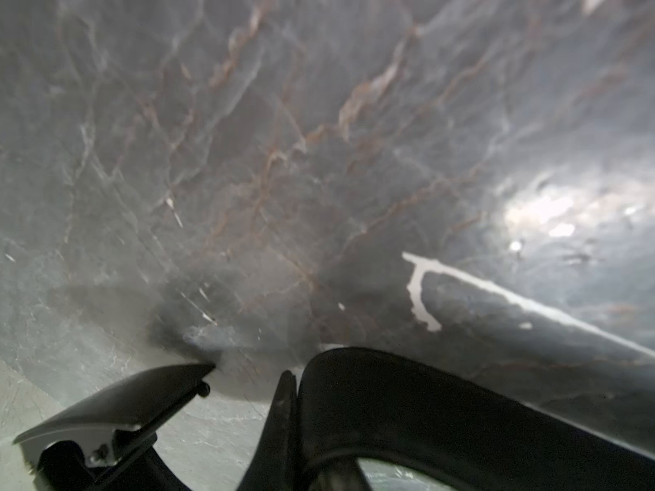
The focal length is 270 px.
Tell me how far into the scene the spot at (140,362) sits, measured from the camera.
A: 25.7 cm
B: 13.3 cm
=> B
Tell me how far into the scene the spot at (415,303) sits, measured from the camera.
A: 7.1 cm
B: 13.3 cm
=> A
Tell me how far into the scene the spot at (224,396) sits, measured from the camera.
A: 13.0 cm
B: 19.4 cm
=> A
Tell me how far into the scene the spot at (498,113) sits, measured from the camera.
A: 4.6 cm
B: 8.8 cm
=> A
